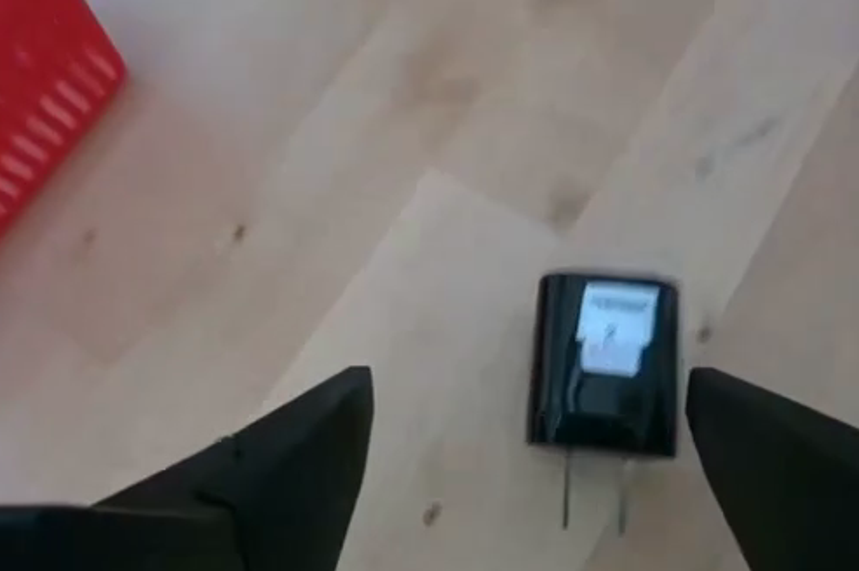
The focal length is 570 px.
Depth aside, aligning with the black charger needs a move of 0.6 in right and 0.2 in down.
